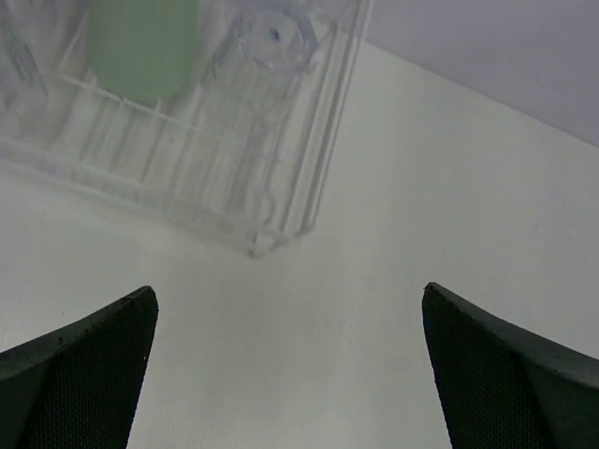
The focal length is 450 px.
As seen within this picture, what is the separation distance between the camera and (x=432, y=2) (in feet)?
1.57

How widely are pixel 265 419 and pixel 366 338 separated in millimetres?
128

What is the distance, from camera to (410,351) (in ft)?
1.53

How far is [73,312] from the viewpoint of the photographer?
357 mm

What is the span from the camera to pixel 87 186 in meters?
0.39

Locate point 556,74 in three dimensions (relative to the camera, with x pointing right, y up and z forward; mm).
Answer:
(309, 180, 547)

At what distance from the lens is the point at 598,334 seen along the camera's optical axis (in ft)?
1.90

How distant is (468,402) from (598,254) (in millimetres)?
631

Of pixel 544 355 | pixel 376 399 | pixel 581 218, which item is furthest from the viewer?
pixel 581 218

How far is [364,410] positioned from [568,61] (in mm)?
455

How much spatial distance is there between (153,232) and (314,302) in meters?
0.17

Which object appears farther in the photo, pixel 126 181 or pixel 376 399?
pixel 376 399

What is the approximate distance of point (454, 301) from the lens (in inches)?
4.87

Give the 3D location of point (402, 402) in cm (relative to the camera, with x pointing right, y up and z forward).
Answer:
(10.4, -18.0, 44.7)

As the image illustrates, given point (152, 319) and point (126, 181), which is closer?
point (152, 319)

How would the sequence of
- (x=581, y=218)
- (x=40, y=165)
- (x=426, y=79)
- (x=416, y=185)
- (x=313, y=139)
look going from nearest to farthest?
(x=40, y=165), (x=313, y=139), (x=416, y=185), (x=426, y=79), (x=581, y=218)

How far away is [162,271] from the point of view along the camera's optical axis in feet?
1.29

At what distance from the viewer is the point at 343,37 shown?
53.0 cm

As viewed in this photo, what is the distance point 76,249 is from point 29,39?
181mm

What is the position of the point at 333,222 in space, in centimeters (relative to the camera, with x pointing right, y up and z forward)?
(3.5, 0.2, 47.1)

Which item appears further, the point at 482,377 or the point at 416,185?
the point at 416,185

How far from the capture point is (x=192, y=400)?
37.3 cm

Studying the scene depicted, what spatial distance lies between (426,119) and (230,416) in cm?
40.7
